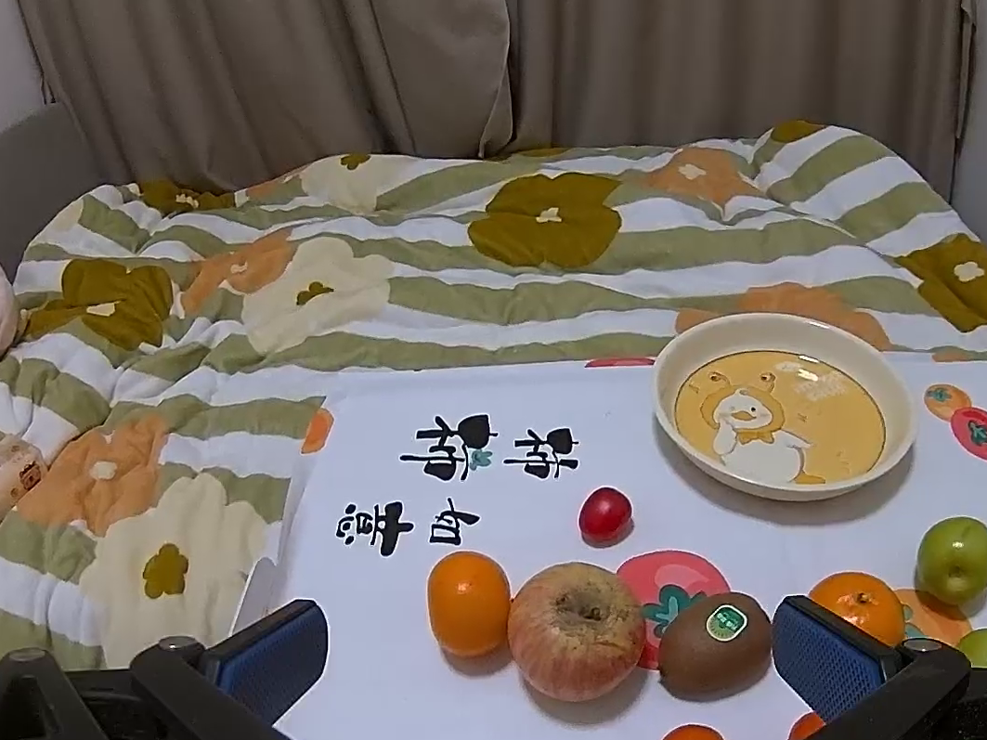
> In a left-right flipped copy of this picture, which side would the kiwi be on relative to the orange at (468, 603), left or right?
left
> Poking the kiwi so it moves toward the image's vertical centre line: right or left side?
right
